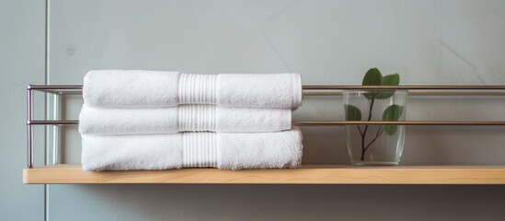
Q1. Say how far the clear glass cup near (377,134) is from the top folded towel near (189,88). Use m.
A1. The distance is about 0.324m.

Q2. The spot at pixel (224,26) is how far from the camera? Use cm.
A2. Roughly 159.2cm.

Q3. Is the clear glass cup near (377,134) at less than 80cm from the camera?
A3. no

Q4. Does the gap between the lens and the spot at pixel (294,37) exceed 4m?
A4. no

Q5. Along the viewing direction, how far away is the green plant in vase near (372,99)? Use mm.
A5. It's about 1476mm away.

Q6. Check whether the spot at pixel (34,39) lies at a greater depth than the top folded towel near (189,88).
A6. yes

